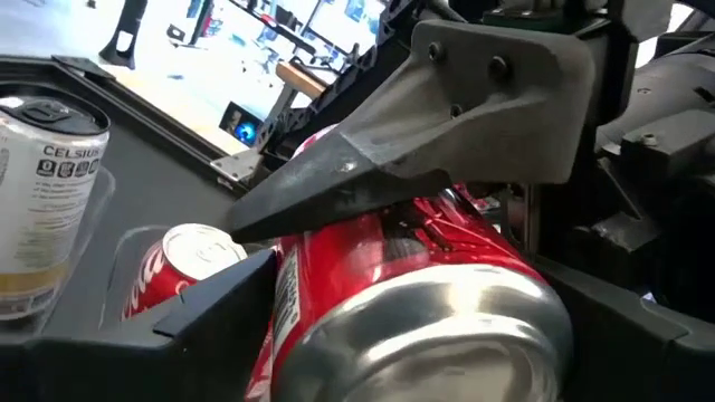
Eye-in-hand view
the red Coca-Cola can at (194, 251) lateral displacement from the fingertips (centimeters; count right as positive) ... -13
remaining stroke from the fingertips to the red Coca-Cola can at (194, 251) (centimeters) ... 14
